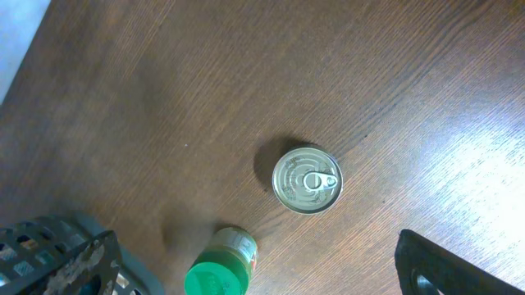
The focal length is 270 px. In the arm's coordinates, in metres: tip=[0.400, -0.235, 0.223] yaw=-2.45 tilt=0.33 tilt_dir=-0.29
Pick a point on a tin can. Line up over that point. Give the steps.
Tin can: pixel (307, 179)
Spot straight below the gripper: (296, 151)
Gap right in the image: about 0.014 m
Gap up in the image: about -0.031 m
Image right, in the arm's axes = (cos(yaw), sin(yaw)) = (cos(-2.45), sin(-2.45)) = (-0.770, -0.638)
Image up, in the arm's axes = (-sin(yaw), cos(yaw)) = (0.638, -0.770)
Move = gap right * image right + gap up * image up = 0.014 * (-0.770, -0.638) + (-0.031) * (0.638, -0.770) = (-0.031, 0.015) m
New position = tip + move = (0.400, -0.235) + (-0.031, 0.015) = (0.369, -0.220) m
Length of the move = sqrt((-0.031)^2 + 0.015^2) = 0.034 m
Lined up already (within 0.02 m)? 0.034 >= 0.02, so no
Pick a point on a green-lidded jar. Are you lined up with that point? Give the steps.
Green-lidded jar: pixel (221, 271)
Spot straight below the gripper: (296, 151)
Gap right in the image: about -0.069 m
Gap up in the image: about -0.121 m
Image right, in the arm's axes = (cos(yaw), sin(yaw)) = (cos(-2.45), sin(-2.45)) = (-0.770, -0.638)
Image up, in the arm's axes = (-sin(yaw), cos(yaw)) = (0.638, -0.770)
Move = gap right * image right + gap up * image up = -0.069 * (-0.770, -0.638) + (-0.121) * (0.638, -0.770) = (-0.024, 0.137) m
New position = tip + move = (0.400, -0.235) + (-0.024, 0.137) = (0.376, -0.098) m
Length of the move = sqrt((-0.024)^2 + 0.137^2) = 0.139 m
Lined up (within 0.02 m)? 0.139 >= 0.02, so no
